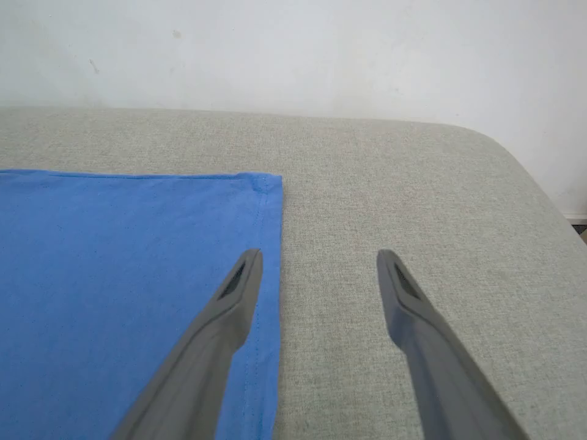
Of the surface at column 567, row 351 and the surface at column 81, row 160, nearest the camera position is the surface at column 567, row 351.
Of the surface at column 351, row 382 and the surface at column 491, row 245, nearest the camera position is the surface at column 351, row 382.
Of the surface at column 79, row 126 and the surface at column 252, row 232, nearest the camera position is the surface at column 252, row 232.
